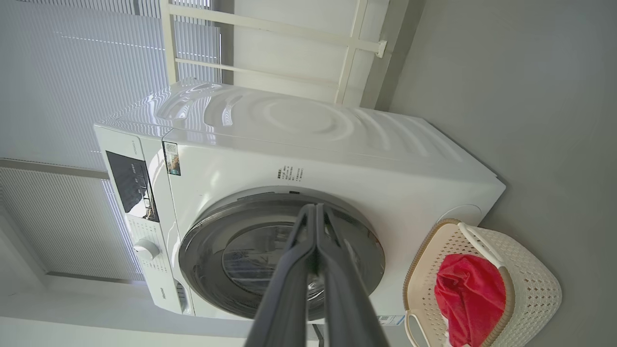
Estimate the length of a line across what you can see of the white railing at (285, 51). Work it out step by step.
Physical span ≈ 93.2 cm
Edges: (165, 51), (383, 51)
Span in the image = 383 - 165 = 218 px
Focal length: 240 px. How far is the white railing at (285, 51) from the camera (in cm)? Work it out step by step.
Distance = focal length · physical span / span in the image = 240 · 93.2 / 218 = 102.6 cm
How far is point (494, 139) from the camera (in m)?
0.523
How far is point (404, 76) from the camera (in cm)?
98.1
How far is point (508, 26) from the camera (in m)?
0.508
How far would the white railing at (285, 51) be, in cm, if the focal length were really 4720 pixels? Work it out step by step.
Distance = focal length · physical span / span in the image = 4720 · 93.2 / 218 = 2017.9 cm
